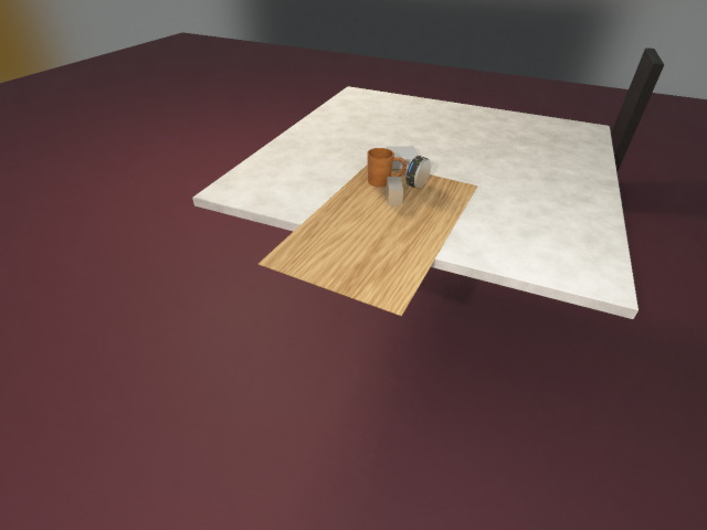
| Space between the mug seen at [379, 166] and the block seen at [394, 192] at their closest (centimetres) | 2.0 |
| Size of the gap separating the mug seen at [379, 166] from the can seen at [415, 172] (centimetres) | 1.8 |
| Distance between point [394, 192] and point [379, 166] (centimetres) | 10.2 |
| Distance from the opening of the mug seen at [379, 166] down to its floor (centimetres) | 8.2 |
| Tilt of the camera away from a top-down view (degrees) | 51 |
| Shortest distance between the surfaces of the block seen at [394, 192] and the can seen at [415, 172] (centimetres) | 1.6 |
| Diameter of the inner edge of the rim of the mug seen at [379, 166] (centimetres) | 6.6 |
